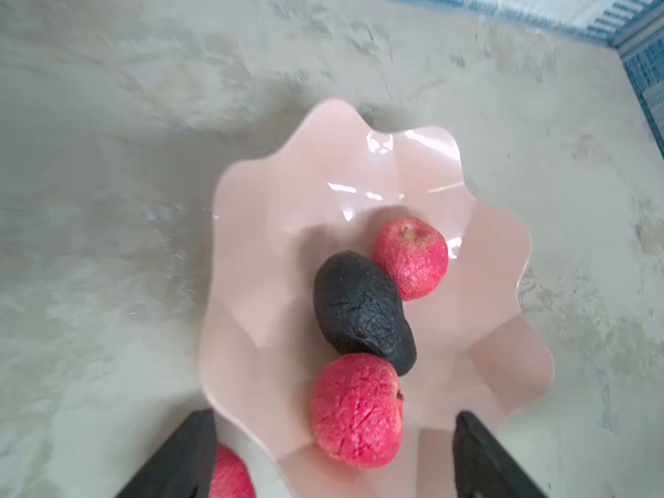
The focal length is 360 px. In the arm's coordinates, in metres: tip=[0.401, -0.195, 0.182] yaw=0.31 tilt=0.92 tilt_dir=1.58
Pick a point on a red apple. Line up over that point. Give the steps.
Red apple: pixel (357, 390)
Where the gripper would land: (252, 414)
Error right in the image ≈ 0.050 m
Error up in the image ≈ 0.010 m
Image right, in the arm's axes = (cos(yaw), sin(yaw)) = (cos(0.31), sin(0.31)) = (0.952, 0.305)
Image up, in the arm's axes = (-sin(yaw), cos(yaw)) = (-0.305, 0.952)
Move = error right · image right + error up · image up = 0.050 · (0.952, 0.305) + 0.010 · (-0.305, 0.952) = (0.045, 0.025) m
Target = tip + move = (0.401, -0.195) + (0.045, 0.025) = (0.446, -0.170) m
Length of the move = √(0.045² + 0.025²) = 0.051 m
Lined up to begin with (within 0.02 m)? 0.051 ≥ 0.02, so no
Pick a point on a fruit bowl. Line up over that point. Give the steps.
Fruit bowl: pixel (306, 202)
Where the gripper would land: (252, 414)
Error right in the image ≈ 0.033 m
Error up in the image ≈ 0.130 m
Image right, in the arm's axes = (cos(yaw), sin(yaw)) = (cos(0.31), sin(0.31)) = (0.952, 0.305)
Image up, in the arm's axes = (-sin(yaw), cos(yaw)) = (-0.305, 0.952)
Move = error right · image right + error up · image up = 0.033 · (0.952, 0.305) + 0.130 · (-0.305, 0.952) = (-0.008, 0.134) m
Target = tip + move = (0.401, -0.195) + (-0.008, 0.134) = (0.393, -0.061) m
Length of the move = √((-0.008)² + 0.134²) = 0.134 m
Lined up to begin with (within 0.02 m)? 0.134 ≥ 0.02, so no
